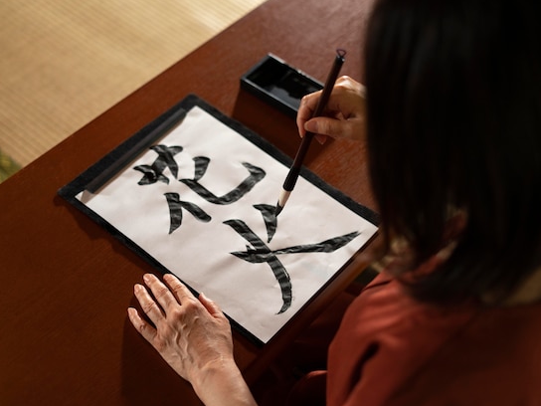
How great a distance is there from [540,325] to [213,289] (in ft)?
1.34

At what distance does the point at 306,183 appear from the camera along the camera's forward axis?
0.93 meters

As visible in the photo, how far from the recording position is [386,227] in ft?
1.85

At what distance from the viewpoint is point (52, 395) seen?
712 millimetres

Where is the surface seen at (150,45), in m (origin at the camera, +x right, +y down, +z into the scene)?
(-0.36, -0.48, 1.81)

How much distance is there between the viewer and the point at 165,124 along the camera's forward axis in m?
0.95

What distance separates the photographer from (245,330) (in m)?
0.78

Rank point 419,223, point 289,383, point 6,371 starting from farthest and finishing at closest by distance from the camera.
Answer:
point 289,383 → point 6,371 → point 419,223

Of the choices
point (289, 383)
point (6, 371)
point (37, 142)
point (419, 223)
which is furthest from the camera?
point (37, 142)

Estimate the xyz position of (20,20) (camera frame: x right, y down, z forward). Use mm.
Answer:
(-754, -550, 1794)

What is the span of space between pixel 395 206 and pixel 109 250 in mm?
444

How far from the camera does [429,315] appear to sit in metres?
0.60

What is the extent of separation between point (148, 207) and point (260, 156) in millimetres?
193

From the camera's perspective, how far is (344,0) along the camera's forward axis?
1159 mm

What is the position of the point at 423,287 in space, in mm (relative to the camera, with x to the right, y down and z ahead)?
(143, 79, 568)

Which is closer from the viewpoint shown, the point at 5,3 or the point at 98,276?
the point at 98,276

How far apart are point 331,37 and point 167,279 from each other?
56 centimetres

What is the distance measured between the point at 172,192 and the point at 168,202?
18 millimetres

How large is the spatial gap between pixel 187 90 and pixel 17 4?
1.13 metres

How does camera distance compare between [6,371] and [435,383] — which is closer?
[435,383]

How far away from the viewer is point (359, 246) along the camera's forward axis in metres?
0.88

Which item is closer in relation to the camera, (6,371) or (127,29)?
(6,371)

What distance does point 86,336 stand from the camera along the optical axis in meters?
0.75
